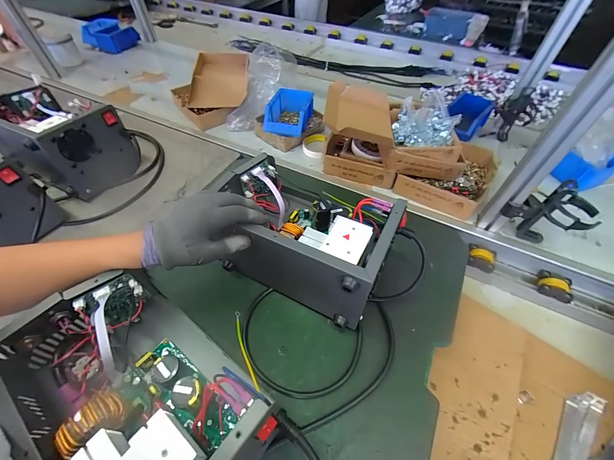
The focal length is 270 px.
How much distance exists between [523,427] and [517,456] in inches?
1.88

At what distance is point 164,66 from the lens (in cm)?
115.1

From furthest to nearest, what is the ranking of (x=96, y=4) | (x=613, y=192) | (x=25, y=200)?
(x=96, y=4) > (x=613, y=192) > (x=25, y=200)

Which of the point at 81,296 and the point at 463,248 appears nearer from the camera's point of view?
the point at 81,296

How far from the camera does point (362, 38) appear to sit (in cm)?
143.8

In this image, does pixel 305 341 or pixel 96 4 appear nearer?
pixel 305 341

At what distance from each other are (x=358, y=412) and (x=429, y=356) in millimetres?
143

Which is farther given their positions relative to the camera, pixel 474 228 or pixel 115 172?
pixel 115 172

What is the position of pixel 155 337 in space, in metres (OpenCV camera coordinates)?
(-0.216, 0.153, 0.390)

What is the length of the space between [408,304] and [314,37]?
1.546 metres

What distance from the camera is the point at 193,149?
0.784 meters

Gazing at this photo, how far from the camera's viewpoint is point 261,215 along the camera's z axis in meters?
0.389

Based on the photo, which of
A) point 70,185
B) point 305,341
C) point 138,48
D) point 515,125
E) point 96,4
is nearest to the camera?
point 305,341

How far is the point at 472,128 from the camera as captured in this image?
77.9 centimetres

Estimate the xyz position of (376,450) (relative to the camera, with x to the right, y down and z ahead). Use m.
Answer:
(0.092, 0.292, 0.362)

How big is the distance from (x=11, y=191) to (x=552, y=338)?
1.068 meters

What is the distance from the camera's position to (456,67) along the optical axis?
130.2 cm

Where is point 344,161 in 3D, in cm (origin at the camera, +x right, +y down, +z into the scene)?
(9.2, -16.8, 66.9)

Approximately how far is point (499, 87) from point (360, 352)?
1340 mm

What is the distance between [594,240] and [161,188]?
3.225 ft

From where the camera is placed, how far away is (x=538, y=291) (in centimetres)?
55.8

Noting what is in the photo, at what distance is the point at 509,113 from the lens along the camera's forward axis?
775 mm

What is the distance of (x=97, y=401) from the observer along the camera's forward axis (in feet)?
0.922
